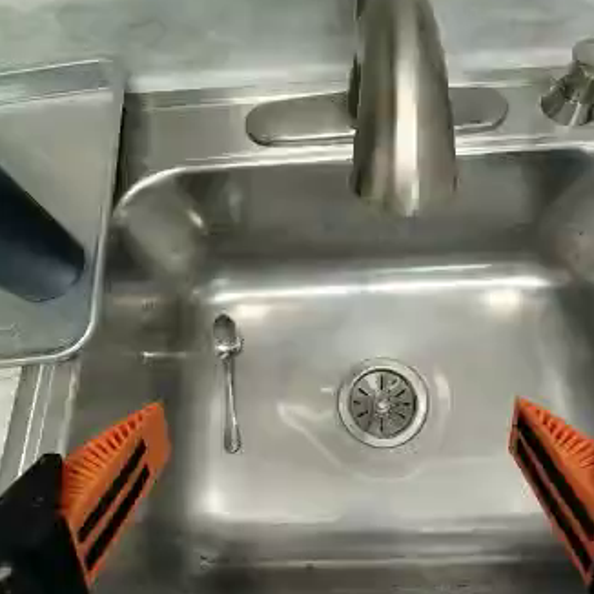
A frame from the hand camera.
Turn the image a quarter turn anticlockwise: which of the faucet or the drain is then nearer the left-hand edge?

the faucet

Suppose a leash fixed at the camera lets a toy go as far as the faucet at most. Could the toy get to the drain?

no

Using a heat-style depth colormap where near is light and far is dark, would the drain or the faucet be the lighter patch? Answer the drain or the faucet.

the faucet

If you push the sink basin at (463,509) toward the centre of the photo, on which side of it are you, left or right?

right

